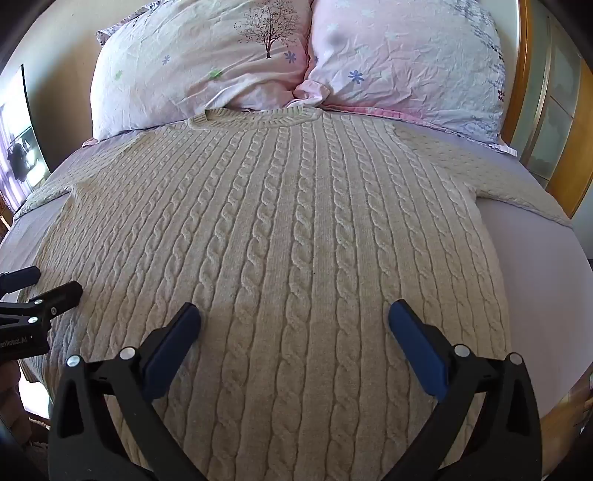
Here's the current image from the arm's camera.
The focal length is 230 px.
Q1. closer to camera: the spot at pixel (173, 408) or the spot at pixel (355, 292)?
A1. The spot at pixel (173, 408) is nearer the lens.

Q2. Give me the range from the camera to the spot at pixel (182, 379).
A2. Estimated at 8.8cm.

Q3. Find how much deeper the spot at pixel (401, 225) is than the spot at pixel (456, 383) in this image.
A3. Around 10.5cm deeper.

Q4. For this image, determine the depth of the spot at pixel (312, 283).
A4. It's 12.5cm away.

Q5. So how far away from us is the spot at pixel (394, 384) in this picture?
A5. About 8.6cm from the camera.

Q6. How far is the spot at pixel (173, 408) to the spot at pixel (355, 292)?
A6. Approximately 11.5cm.

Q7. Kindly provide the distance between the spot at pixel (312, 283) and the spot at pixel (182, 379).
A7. That's roughly 8.8cm.

